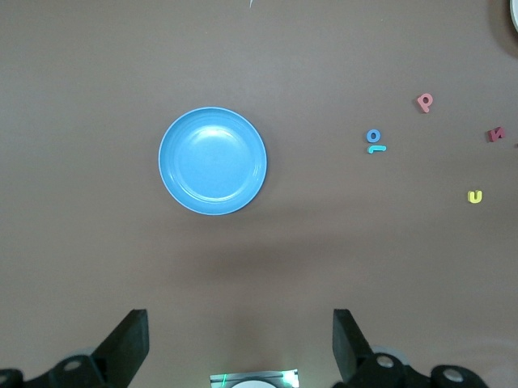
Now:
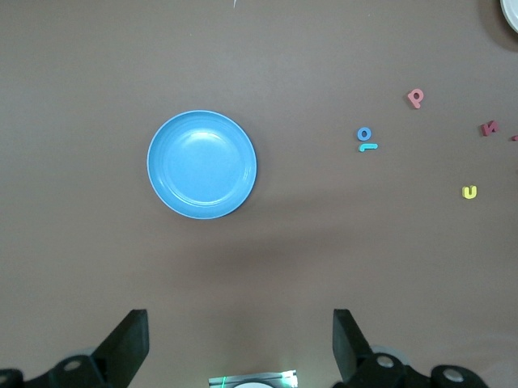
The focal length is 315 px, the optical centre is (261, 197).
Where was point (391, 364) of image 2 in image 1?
on the gripper
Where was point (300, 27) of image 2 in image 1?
[314, 28]
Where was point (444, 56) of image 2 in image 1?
[454, 63]
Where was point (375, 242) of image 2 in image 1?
[381, 243]
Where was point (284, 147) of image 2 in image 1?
[294, 146]
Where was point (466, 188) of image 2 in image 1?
[472, 193]
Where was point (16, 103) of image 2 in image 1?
[30, 94]
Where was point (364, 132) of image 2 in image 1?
[373, 134]
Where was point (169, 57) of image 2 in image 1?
[184, 54]
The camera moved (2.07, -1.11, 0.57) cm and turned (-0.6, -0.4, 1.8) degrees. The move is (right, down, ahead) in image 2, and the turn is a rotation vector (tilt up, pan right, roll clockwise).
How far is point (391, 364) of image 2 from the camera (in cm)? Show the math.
Same point in image 1: it moves with the camera, so can't triangulate
Estimated depth ≈ 10.1 cm
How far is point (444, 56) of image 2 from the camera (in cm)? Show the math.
Same point in image 1: (454, 63)
Lens distortion: small
With the camera's turn undone = (454, 63) rotated by (0.6, 0.4, -1.8) degrees = (454, 52)
Disparity in x = 454 − 444 = 10 px
Pixels from centre = 454 − 261 = 193 px
Depth = (focal length × move right − pixels from centre × move ahead) / disparity = (315 × 2.07 − 193 × 0.57) / 10 = (652.05 − 110.01) / 10 = 542.04 / 10 = 54.2 cm
